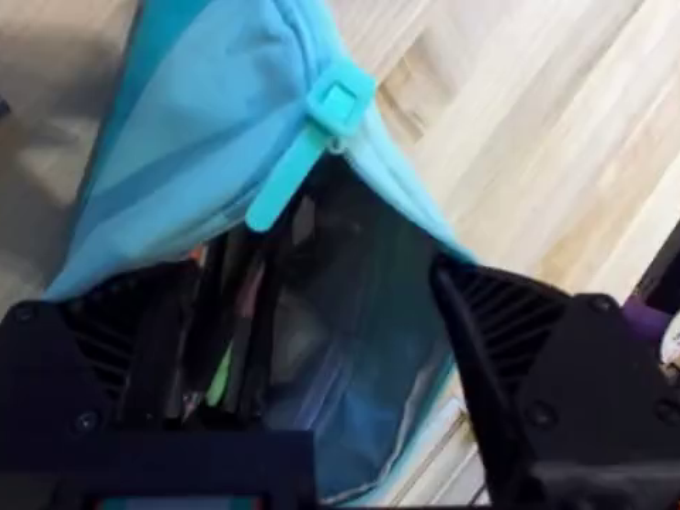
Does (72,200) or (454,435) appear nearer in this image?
(72,200)

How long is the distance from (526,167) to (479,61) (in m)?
0.094

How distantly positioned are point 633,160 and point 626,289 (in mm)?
141

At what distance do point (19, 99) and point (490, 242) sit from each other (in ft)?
0.977

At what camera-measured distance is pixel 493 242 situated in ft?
1.231

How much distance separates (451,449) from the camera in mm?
400

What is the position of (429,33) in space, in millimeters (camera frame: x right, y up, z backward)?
(49, 121, -284)

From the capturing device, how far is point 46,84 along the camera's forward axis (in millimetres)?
184

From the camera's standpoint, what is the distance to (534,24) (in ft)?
1.094

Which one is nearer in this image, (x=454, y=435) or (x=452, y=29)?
(x=452, y=29)

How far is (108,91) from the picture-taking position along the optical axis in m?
0.197

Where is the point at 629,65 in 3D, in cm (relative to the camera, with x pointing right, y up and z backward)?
(22.5, 14.8, -41.6)

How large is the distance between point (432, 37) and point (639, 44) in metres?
0.227

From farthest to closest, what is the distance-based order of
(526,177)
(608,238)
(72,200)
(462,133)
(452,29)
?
1. (608,238)
2. (526,177)
3. (462,133)
4. (452,29)
5. (72,200)

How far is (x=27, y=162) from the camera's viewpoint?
187 mm

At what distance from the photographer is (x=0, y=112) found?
17.4 cm

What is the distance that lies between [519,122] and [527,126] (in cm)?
1.1

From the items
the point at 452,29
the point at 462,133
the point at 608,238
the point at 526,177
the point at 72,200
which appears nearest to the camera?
the point at 72,200

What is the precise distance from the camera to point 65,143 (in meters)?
0.193

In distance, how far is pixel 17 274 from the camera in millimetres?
196

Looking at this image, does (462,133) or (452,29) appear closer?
(452,29)

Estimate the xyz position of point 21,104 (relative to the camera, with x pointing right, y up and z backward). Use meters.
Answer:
(-0.116, 0.055, -0.181)

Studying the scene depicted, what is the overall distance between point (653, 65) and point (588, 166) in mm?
105
